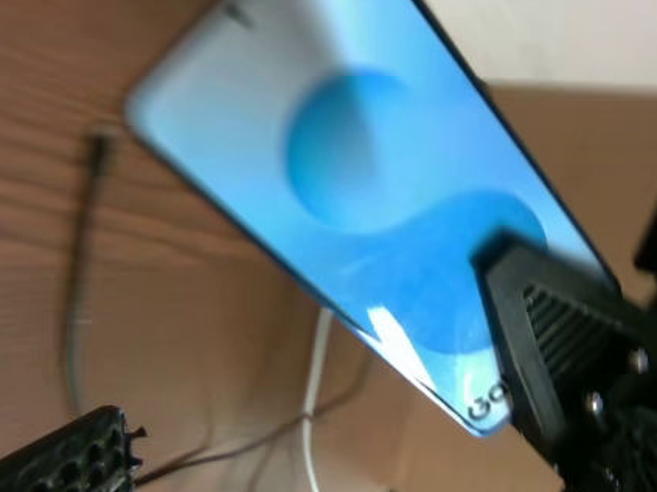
Is the surface at [111, 27] more remote from the camera than the surface at [207, 62]?
=> yes
Is the surface at [112, 277] more remote from the camera than the surface at [539, 365]?
=> yes
Is the surface at [385, 388] more remote from the camera than the surface at [294, 132]?
=> yes
What is the depth value of the surface at [575, 84]? Spell it out.
=> eighty-three centimetres
Please determine how far apart the surface at [111, 27] and the surface at [207, 62] are. Spell it out.
=> twenty-one centimetres
